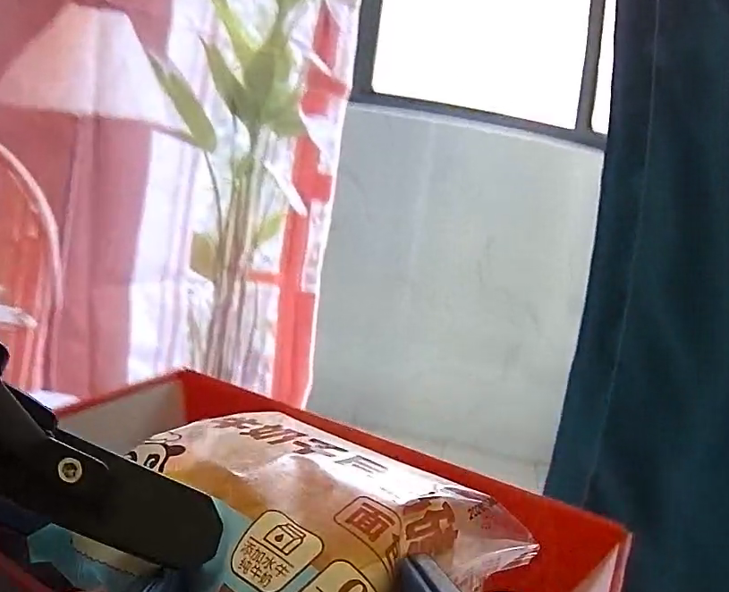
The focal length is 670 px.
### What distance separates the bread packet near (315,573) from the camera in inches? A rough figure will do. Leave out the unit.
5

### Checking: how far is the bread packet near (315,573) from the spot at (162,217) in inches? A rough figure will do. Leave out the unit.
29

### What depth does the camera see the spot at (162,217) at in inches? A rough figure will do. Leave out the unit.
32

### The spot at (423,375) to the spot at (680,42), how far in inches? A rough figure will do. Leave out the unit.
70

### Is the spot at (489,323) or is the spot at (680,42) the farther one from the camera?
spot at (489,323)

### How far into the scene is the spot at (371,164), counting from the camera in inches? A rough figure will do. Leave out the unit.
82

